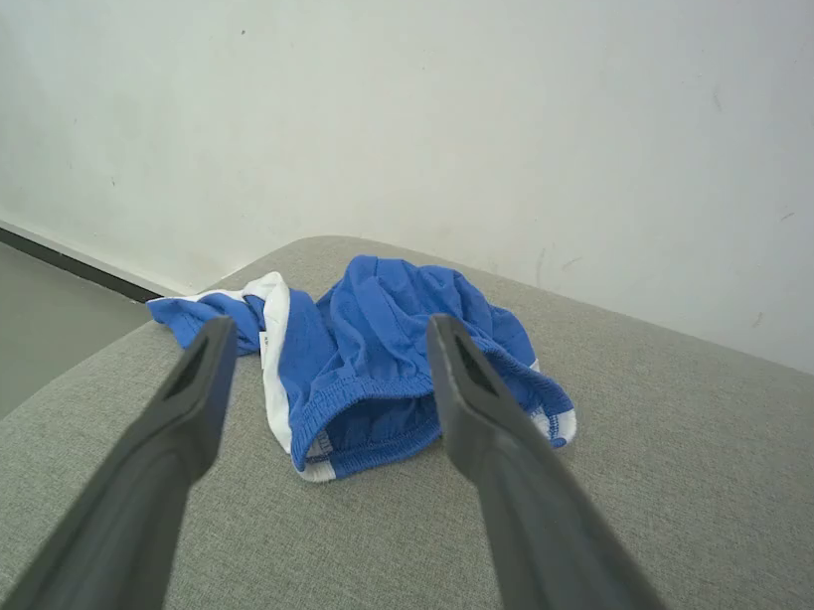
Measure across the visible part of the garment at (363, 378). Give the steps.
Physical size: about 13.0 cm
Endpoints: (347, 265), (377, 466)
Size in pixels = sqrt((377 - 347)^2 + (466 - 265)^2) = 203 px
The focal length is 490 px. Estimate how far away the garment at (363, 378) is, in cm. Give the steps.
Depth = focal length * physical size / size in pixels = 490 * 13.0 / 203 = 31.4 cm
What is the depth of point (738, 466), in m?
0.293
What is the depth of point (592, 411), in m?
0.328
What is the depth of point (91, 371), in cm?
36.2
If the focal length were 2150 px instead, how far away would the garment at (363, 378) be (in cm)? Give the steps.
Depth = focal length * physical size / size in pixels = 2150 * 13.0 / 203 = 137.7 cm
